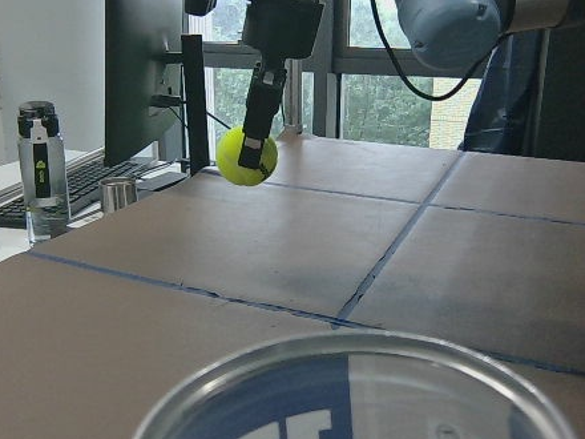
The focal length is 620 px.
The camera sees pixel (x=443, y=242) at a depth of 30.8 inches.
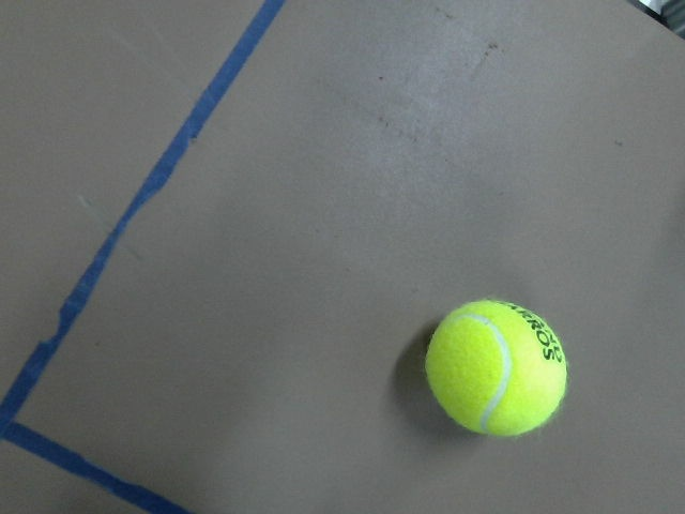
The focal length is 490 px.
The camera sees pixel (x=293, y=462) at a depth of 10.7 inches.
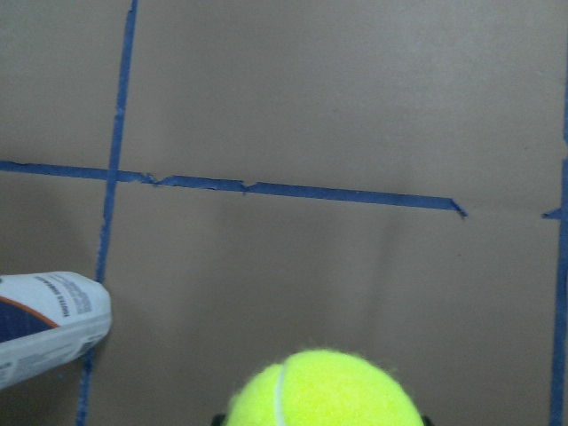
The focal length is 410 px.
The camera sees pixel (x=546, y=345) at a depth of 12.9 inches.
